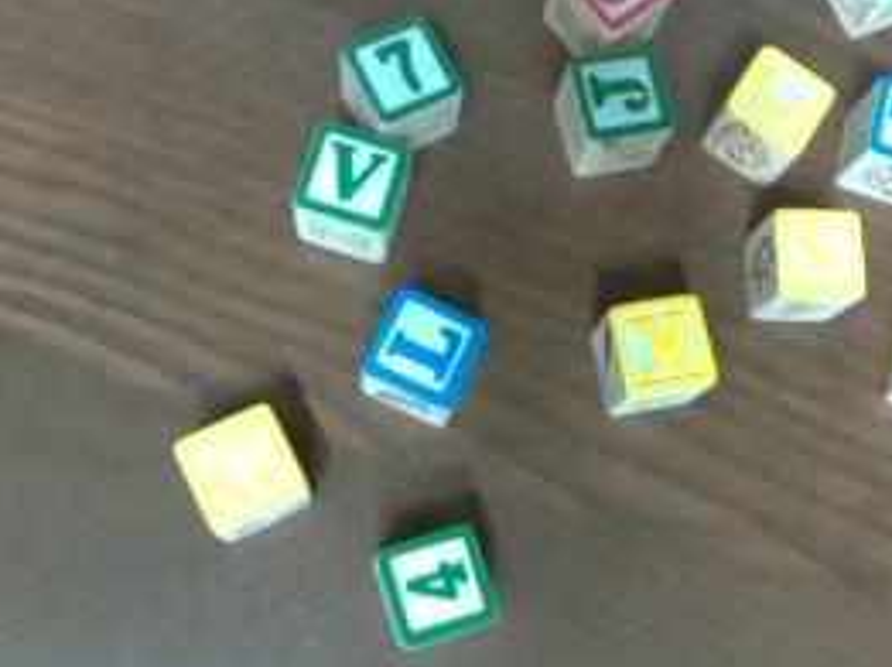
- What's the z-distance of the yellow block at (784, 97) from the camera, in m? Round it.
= 0.37
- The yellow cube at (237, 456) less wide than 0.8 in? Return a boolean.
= False
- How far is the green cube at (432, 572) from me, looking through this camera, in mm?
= 328
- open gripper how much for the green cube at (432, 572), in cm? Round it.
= 3
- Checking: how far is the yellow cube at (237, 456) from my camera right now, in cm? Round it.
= 32
